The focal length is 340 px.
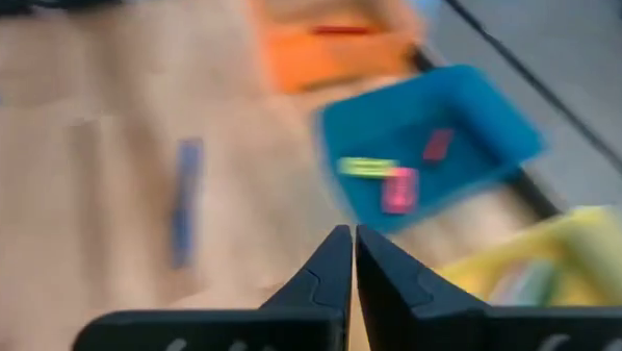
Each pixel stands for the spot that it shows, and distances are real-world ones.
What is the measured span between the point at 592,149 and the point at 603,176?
136mm

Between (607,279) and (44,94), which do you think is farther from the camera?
(44,94)

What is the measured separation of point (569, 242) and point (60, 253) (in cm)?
45.5

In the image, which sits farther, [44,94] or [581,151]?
[581,151]

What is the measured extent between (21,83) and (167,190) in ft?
0.768

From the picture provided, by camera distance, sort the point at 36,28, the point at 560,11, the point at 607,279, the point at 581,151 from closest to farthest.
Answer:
1. the point at 607,279
2. the point at 36,28
3. the point at 581,151
4. the point at 560,11

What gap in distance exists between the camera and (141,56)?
1.401 ft

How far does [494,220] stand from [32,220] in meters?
0.435

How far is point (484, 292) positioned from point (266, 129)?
0.268 m

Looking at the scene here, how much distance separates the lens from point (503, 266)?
30.2cm

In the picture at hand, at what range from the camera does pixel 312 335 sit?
3.5 centimetres

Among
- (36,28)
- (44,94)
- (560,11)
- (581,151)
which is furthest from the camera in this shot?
(560,11)

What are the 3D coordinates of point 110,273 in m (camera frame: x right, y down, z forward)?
(-0.170, 0.083, 0.289)

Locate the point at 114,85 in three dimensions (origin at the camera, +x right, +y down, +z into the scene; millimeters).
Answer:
(-228, -104, 400)

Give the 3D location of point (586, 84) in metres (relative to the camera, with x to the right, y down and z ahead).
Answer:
(1.377, -0.453, 1.630)

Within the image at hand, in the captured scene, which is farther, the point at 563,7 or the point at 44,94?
the point at 563,7

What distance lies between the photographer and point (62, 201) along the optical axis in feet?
1.055

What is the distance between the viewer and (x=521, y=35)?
180.5cm

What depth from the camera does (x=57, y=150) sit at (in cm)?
35.1

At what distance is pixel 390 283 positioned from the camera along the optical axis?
2.63 inches

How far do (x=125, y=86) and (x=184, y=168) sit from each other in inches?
5.55

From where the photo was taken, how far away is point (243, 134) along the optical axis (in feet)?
1.218

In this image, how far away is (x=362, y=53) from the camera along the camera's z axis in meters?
0.389
